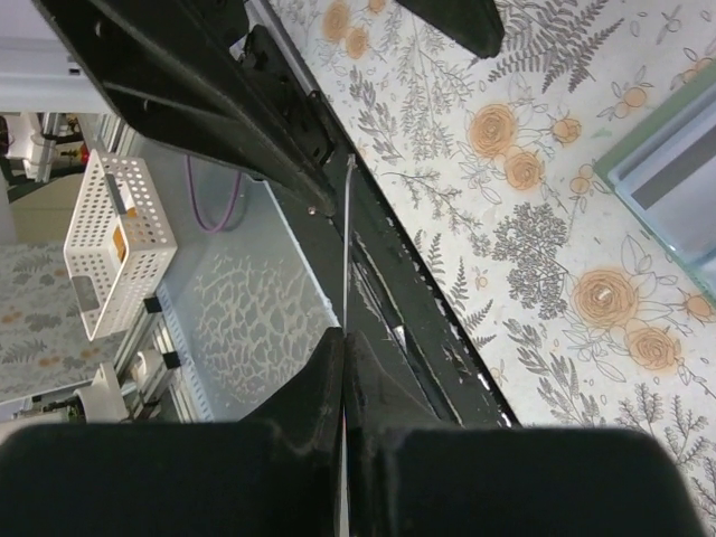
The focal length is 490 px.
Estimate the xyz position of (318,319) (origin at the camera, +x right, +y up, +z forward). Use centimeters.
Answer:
(-4.4, -5.6, 53.0)

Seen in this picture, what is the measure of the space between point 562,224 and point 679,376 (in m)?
0.120

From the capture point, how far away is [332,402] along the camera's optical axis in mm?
86

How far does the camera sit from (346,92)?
475 millimetres

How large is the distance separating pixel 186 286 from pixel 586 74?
627 millimetres

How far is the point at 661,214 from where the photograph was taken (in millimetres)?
286

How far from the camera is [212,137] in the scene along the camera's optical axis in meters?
0.160

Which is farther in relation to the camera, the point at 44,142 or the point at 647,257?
the point at 44,142

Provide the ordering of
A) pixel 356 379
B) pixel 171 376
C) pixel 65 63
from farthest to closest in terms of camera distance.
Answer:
pixel 171 376
pixel 65 63
pixel 356 379

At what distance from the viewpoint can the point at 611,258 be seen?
319 mm

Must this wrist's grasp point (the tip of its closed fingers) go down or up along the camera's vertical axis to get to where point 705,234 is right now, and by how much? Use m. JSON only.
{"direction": "up", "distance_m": 0.039}

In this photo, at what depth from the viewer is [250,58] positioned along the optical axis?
1.826 feet

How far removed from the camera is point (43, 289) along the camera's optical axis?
2033 mm

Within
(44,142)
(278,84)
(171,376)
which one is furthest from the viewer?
(44,142)

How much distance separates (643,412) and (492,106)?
0.238 m

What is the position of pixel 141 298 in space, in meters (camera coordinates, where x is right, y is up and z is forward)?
(-0.377, -0.052, 0.830)

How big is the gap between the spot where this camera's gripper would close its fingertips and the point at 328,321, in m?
0.374

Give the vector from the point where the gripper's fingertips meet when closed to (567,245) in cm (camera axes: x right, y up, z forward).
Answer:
(14.9, 3.6, 19.0)

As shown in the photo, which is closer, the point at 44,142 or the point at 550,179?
the point at 550,179

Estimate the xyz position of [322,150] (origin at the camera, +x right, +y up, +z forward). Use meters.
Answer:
(-0.036, 0.120, 0.495)

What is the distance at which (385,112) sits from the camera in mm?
444

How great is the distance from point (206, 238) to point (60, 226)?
1933mm

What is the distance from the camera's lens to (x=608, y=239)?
320 millimetres

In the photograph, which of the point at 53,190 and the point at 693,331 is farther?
the point at 53,190

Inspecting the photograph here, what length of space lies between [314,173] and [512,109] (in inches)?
10.55

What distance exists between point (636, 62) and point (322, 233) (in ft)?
1.022

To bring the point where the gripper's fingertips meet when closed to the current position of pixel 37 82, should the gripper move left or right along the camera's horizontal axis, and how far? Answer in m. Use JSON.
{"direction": "left", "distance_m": 0.251}
